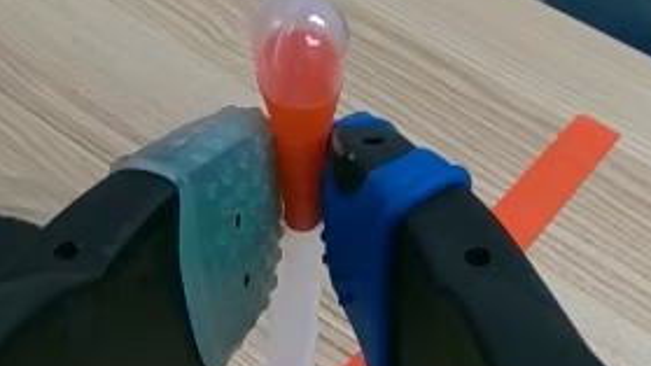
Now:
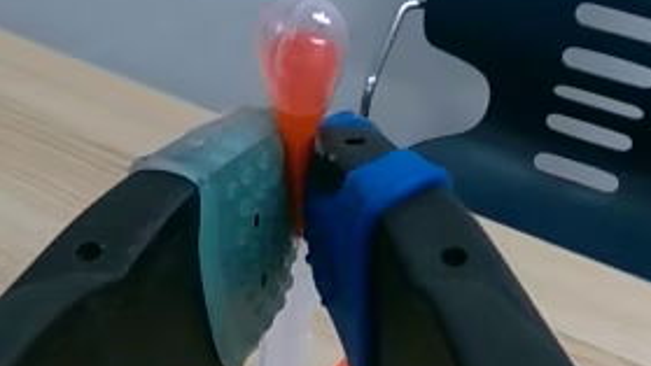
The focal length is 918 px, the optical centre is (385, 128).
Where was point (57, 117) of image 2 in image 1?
out of view
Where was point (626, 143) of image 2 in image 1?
out of view
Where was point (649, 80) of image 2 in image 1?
out of view
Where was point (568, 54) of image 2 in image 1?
out of view
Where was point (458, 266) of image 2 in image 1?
on the gripper
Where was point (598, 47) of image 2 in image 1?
out of view
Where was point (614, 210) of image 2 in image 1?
out of view
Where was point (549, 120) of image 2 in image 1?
out of view
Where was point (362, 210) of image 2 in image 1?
on the gripper
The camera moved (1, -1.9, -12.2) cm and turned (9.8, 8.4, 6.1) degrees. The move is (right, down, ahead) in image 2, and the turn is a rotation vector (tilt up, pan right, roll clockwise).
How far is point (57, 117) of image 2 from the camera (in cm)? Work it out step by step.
Same point in image 1: out of view, so can't triangulate
Estimated depth: about 58.5 cm
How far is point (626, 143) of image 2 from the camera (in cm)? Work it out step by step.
Same point in image 1: out of view, so can't triangulate
Estimated depth: about 115.7 cm
